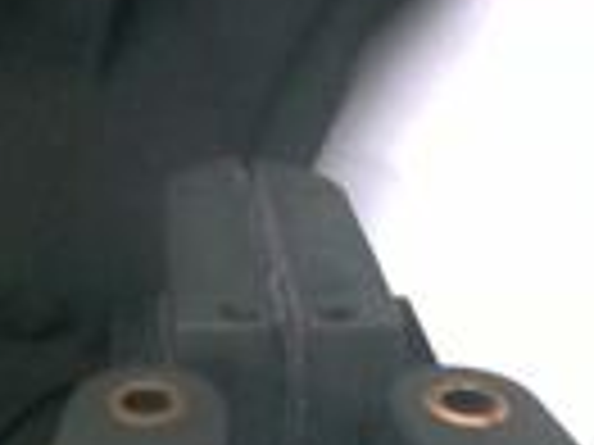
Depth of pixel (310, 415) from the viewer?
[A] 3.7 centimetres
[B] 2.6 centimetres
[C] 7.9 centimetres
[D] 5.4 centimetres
C

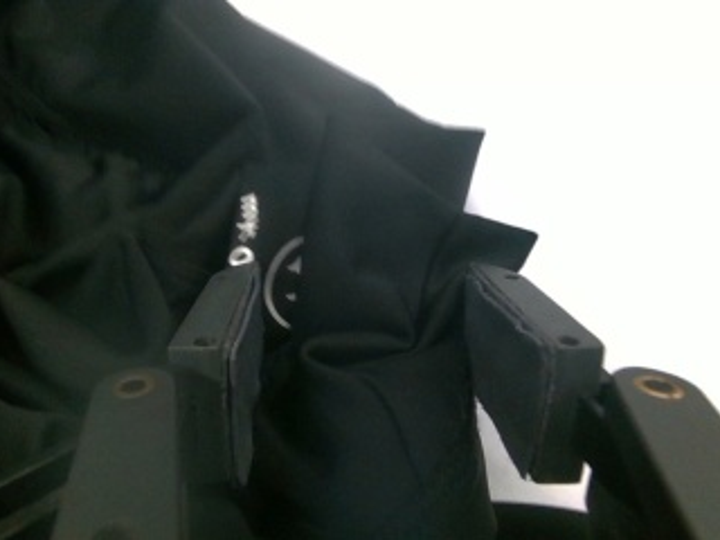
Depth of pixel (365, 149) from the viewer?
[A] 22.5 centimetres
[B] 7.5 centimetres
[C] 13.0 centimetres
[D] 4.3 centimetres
C

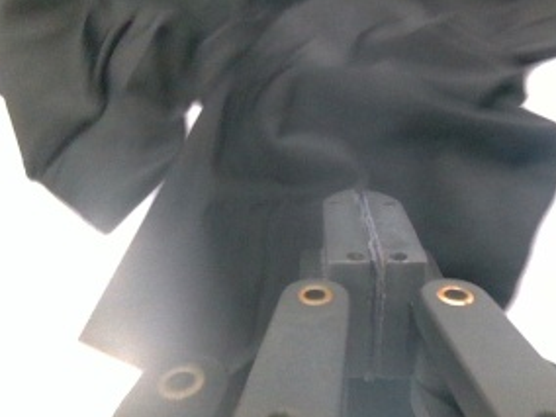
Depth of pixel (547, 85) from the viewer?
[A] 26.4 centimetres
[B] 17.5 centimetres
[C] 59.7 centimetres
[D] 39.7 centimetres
B

